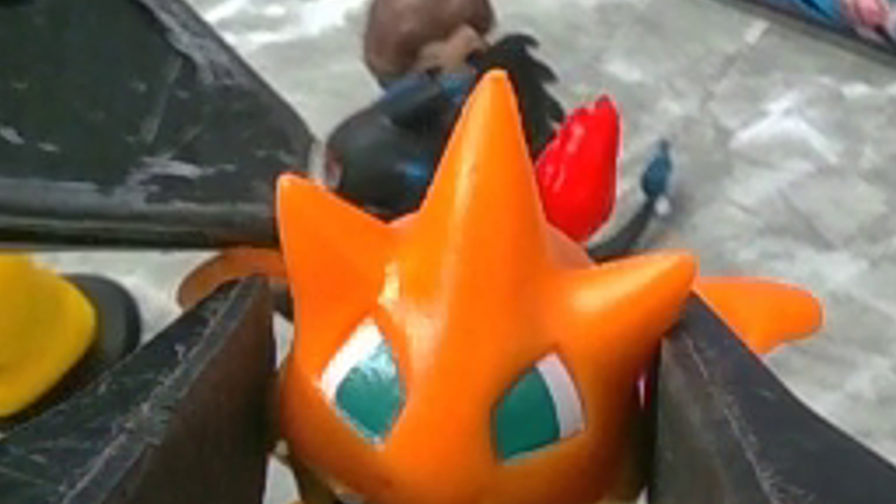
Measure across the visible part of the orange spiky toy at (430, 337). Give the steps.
Real span ≈ 4.4 cm
Edges: (276, 227), (643, 489)
Span in the image = √((643 − 276)² + (489 − 227)²) = 451 px
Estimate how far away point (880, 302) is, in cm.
30.4
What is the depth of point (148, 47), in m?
0.148
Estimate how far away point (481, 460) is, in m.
0.122
